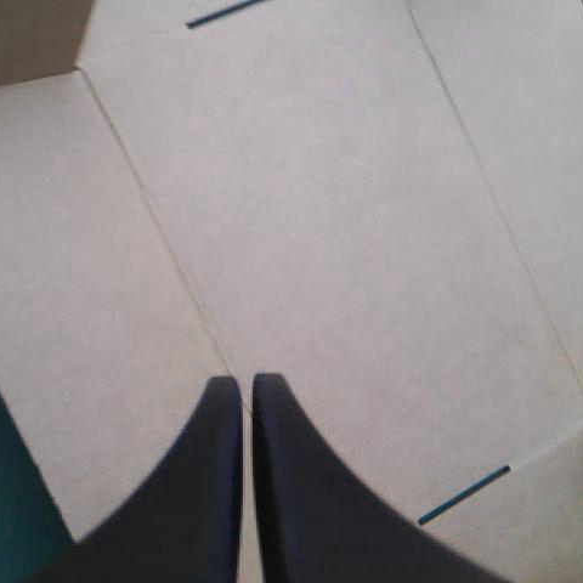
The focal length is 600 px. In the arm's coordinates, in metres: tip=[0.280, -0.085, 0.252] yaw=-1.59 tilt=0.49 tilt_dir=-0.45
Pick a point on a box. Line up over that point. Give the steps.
Box: at (345, 243)
Spot straight below the gripper: (166, 357)
Error right in the picture ≈ 0.092 m
Error up in the picture ≈ 0.054 m
Picture right, in the arm's axes = (cos(yaw), sin(yaw)) = (cos(-1.59), sin(-1.59)) = (-0.019, -1.000)
Picture up, in the arm's axes = (-sin(yaw), cos(yaw)) = (1.000, -0.019)
Move = error right × picture right + error up × picture up = 0.092 × (-0.019, -1.000) + 0.054 × (1.000, -0.019) = (0.052, -0.093) m
Target = tip + move = (0.280, -0.085) + (0.052, -0.093) = (0.332, -0.178) m
Length of the move = √(0.052² + (-0.093)²) = 0.107 m
Lined up before moving (within 0.02 m)? 0.107 ≥ 0.02, so no
